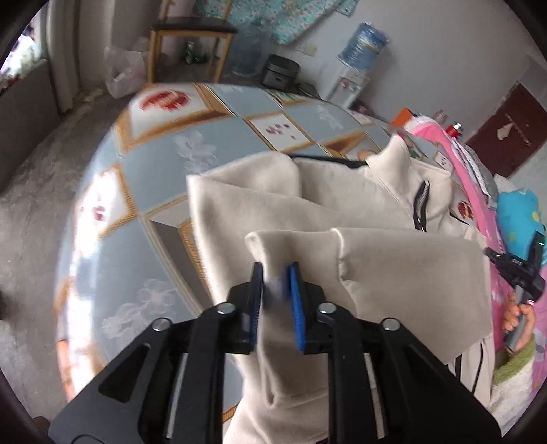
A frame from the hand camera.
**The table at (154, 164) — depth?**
about 152 millimeters

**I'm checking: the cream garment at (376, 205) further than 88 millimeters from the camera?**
yep

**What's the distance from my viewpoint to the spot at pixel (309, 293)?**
about 93 millimeters

